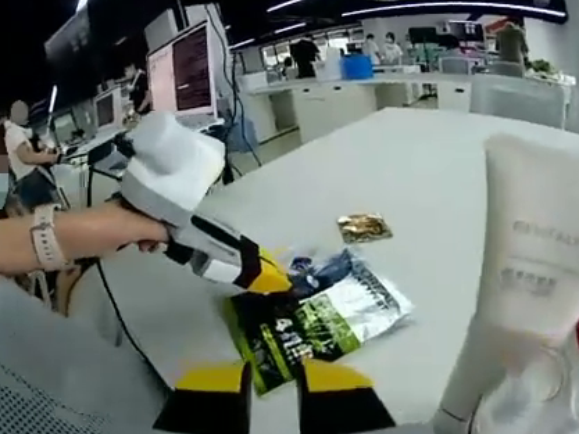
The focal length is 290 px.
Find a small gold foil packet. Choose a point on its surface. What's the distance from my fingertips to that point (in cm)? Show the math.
Where the fingertips would meet: at (299, 349), depth ≈ 12.8 cm
Small gold foil packet: at (363, 228), depth ≈ 37.3 cm
Forward = object depth - fingertip depth = 37.3 - 12.8 = 24.5 cm
Right of the fingertips ≈ 10.5 cm
Down from the fingertips ≈ -5.9 cm
Straight-line distance = √(forward² + right² + down²) = √(24.5² + 10.5² + (-5.9)²) = 27.3 cm
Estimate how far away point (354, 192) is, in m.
0.465
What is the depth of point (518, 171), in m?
0.065
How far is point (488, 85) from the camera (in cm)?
85.3
